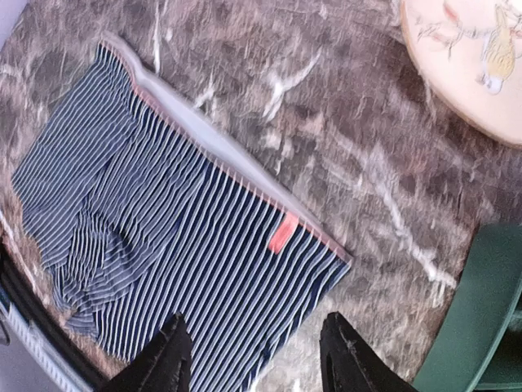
### Is the cloth @ (149, 232) leftward or rightward of the gripper?
a: left
b: right
a: left

### gripper pushed 3 inches where it points... still short of the cloth @ (149, 232)?
a: No
b: Yes
b: Yes

